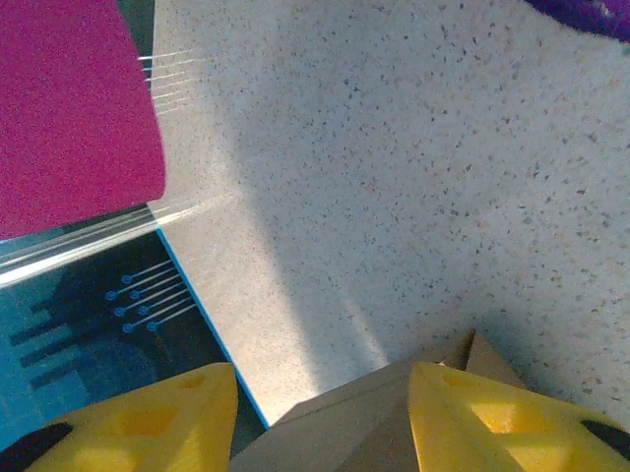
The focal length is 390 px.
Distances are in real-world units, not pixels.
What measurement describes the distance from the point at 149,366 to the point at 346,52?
70.3cm

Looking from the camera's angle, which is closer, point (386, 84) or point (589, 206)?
point (589, 206)

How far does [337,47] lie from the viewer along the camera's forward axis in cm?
23.7

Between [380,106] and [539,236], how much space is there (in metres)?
0.11

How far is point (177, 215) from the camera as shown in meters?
0.64

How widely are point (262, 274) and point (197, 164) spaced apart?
16.4cm

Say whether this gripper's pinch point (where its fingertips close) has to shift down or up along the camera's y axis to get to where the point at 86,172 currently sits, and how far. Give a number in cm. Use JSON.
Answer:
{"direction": "up", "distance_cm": 5.4}

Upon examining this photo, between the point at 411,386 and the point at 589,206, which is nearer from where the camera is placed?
the point at 411,386

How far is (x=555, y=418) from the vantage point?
63mm

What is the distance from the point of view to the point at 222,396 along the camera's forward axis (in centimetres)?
8.2

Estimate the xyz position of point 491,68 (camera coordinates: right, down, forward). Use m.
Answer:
(0.079, -0.078, 0.172)

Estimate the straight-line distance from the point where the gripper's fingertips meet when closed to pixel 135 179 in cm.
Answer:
8.5

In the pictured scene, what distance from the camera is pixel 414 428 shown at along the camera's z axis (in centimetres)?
8.9

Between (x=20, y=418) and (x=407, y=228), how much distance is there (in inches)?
28.81

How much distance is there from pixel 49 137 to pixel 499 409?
4.77 inches

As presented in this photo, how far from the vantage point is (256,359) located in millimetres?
608

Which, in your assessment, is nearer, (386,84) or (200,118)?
(386,84)

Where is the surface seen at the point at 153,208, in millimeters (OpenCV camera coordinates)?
(-321, -61, 755)

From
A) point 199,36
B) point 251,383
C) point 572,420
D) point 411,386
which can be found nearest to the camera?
point 572,420

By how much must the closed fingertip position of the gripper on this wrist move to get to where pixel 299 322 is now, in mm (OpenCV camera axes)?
(-20, 57, 338)

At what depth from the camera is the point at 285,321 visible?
0.46 meters

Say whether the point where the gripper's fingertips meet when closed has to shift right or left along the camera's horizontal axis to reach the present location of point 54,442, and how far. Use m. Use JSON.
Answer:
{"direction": "left", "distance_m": 0.042}

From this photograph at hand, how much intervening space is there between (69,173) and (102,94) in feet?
0.08

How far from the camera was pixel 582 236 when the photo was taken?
17.0 cm

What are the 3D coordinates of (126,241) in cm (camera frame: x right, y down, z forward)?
(-39.9, 0.3, 80.6)

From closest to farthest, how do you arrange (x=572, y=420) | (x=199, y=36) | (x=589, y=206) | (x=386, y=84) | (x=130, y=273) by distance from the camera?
(x=572, y=420) → (x=589, y=206) → (x=386, y=84) → (x=199, y=36) → (x=130, y=273)

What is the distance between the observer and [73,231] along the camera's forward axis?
0.73 meters
